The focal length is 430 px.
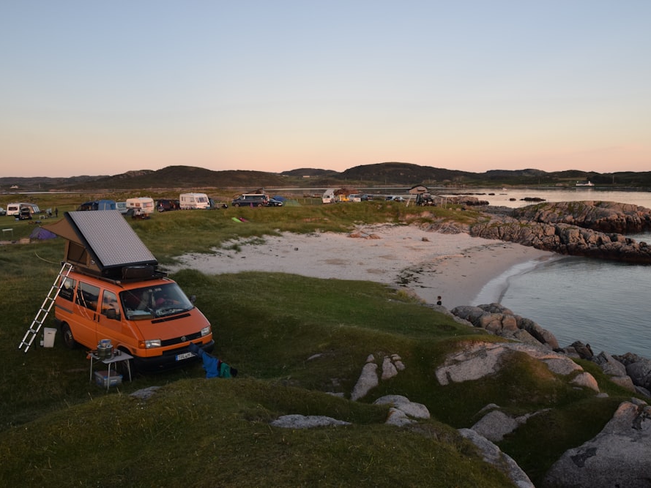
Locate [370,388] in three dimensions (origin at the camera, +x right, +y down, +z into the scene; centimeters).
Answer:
(135, 429, 1278)

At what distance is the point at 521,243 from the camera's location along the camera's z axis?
201 ft

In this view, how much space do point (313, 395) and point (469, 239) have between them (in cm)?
5560

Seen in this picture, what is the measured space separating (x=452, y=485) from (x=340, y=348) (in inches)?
343

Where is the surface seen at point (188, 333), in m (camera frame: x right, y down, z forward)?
(-4.23, 2.77, 13.42)

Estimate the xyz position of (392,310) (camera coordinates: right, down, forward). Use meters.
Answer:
(3.38, 3.38, 21.87)

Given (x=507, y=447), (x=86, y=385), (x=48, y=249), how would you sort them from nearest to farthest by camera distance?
(x=507, y=447)
(x=86, y=385)
(x=48, y=249)

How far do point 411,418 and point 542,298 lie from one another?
29.9 metres

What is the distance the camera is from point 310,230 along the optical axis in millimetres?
58085

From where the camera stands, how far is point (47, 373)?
13151mm

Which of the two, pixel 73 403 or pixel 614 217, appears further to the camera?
pixel 614 217

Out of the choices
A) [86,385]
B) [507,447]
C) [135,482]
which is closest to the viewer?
[135,482]

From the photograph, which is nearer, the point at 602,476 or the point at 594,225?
the point at 602,476

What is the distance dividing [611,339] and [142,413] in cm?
2667

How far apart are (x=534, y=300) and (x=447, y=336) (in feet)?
64.7

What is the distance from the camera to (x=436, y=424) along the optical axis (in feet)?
27.7

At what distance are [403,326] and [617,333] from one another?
53.7 ft

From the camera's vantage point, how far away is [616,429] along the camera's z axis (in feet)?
30.2

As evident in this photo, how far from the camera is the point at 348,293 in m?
25.8

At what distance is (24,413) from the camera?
35.7 feet

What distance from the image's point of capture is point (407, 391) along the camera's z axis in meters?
12.7

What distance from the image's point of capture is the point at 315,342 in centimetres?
1580

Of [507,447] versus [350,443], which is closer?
[350,443]
